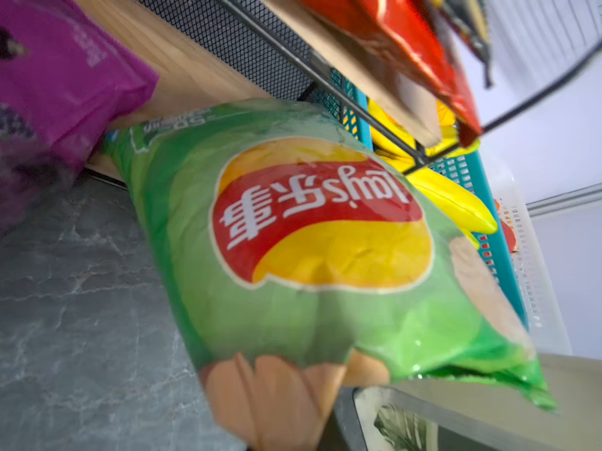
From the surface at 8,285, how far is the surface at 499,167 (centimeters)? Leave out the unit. 74.5
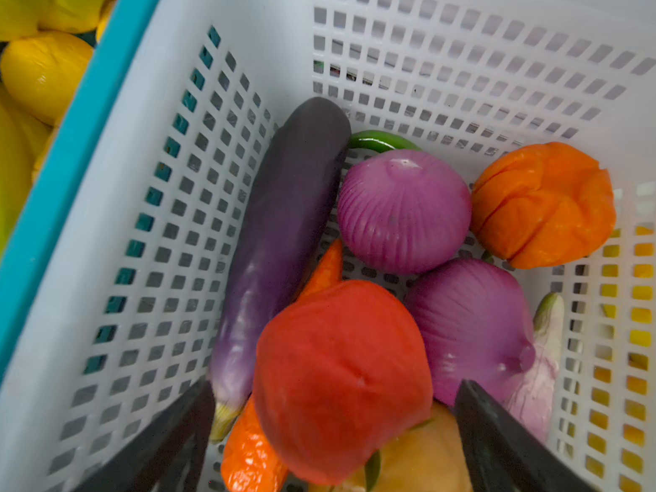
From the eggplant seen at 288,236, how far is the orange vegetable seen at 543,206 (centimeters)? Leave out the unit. 13.5
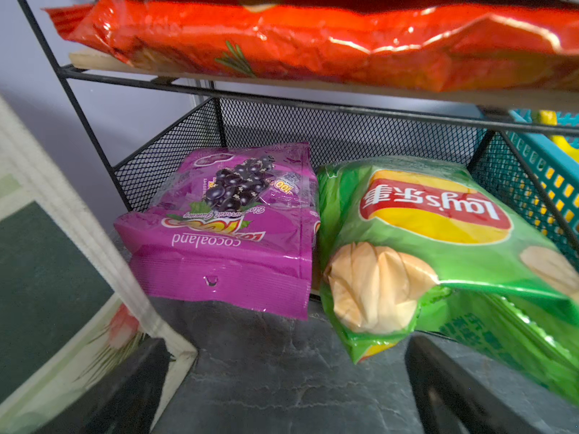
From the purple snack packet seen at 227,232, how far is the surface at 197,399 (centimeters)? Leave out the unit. 10.7
